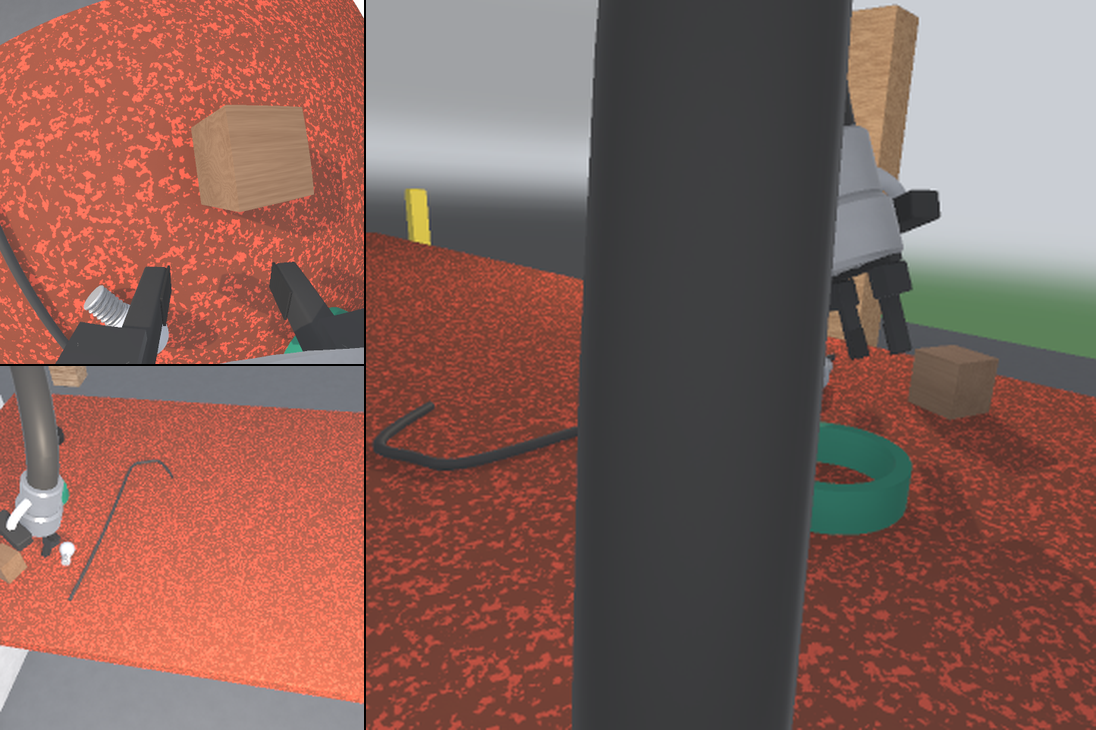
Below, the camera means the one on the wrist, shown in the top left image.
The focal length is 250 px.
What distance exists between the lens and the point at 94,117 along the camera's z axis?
12.8 cm

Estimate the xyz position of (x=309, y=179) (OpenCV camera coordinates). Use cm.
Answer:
(6.4, -0.1, 11.3)

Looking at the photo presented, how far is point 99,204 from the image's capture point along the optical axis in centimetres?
12.8

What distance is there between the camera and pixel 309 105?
0.562 feet

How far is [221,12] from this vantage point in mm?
151

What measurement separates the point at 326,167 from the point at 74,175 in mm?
181

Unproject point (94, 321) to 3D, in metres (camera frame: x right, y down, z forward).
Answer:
(-0.053, 0.082, 0.125)

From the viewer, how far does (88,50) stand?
0.126 metres

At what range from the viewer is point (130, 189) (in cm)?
13.3

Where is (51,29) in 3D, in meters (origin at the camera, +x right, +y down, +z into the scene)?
(-0.083, -0.094, 0.119)

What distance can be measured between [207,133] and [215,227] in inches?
2.28

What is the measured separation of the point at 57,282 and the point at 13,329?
50mm

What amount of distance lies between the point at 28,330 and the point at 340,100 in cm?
29.9

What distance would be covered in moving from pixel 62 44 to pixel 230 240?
160mm

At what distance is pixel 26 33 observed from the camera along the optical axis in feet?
0.374

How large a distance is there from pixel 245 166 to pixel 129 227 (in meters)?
0.071

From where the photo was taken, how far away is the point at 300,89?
16.9 cm

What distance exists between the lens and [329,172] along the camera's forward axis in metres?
0.176
